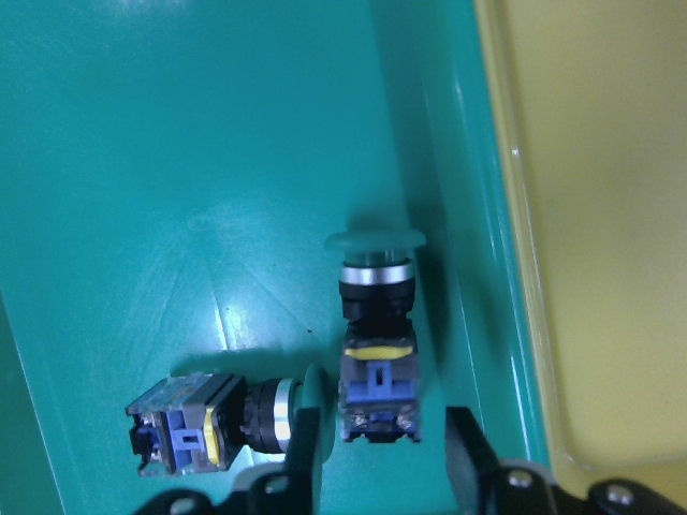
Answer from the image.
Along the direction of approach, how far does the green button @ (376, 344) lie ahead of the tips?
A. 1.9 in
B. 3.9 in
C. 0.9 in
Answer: C. 0.9 in
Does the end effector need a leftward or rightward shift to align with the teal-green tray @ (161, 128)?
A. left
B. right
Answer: A. left
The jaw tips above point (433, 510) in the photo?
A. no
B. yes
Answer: B. yes
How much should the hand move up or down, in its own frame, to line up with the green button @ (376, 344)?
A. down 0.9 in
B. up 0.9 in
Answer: B. up 0.9 in
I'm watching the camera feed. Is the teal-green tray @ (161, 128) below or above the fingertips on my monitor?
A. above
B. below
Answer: A. above
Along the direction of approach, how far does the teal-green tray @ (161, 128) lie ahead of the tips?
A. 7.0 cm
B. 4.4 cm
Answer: A. 7.0 cm
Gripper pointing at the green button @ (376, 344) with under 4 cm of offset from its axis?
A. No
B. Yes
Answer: B. Yes
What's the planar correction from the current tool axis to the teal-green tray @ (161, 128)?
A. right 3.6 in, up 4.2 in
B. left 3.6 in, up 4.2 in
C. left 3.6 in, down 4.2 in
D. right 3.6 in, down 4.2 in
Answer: B. left 3.6 in, up 4.2 in
